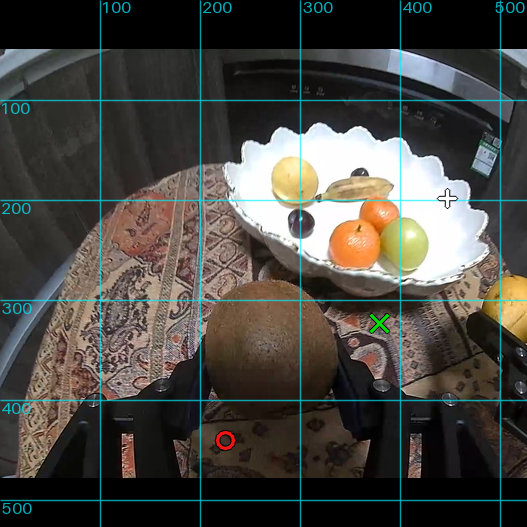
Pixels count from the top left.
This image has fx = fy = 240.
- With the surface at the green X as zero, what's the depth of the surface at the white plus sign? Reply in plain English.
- The camera's distance to the surface at the white plus sign is greater than its distance to the surface at the green X by 46 mm.
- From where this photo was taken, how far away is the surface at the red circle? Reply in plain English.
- The image puts the surface at the red circle at a depth of 131 mm.
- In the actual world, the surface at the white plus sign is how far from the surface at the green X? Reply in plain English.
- The vector from the surface at the white plus sign to the surface at the green X has a length of 193 mm.
